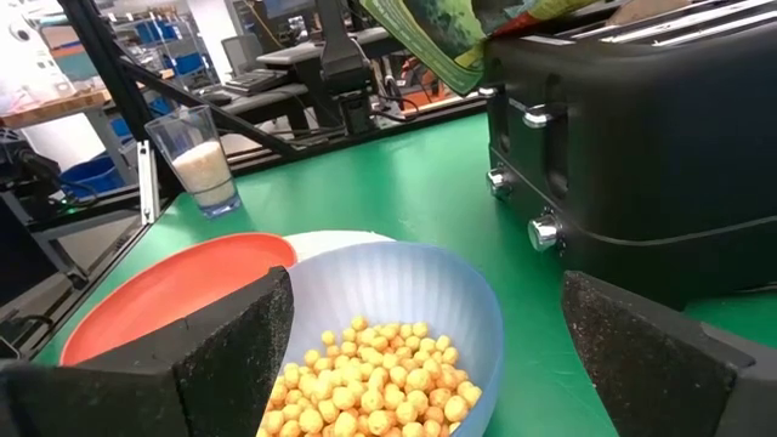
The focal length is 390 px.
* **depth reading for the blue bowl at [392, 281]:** 11 in.
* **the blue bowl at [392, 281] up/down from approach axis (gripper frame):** Down: 3 in.
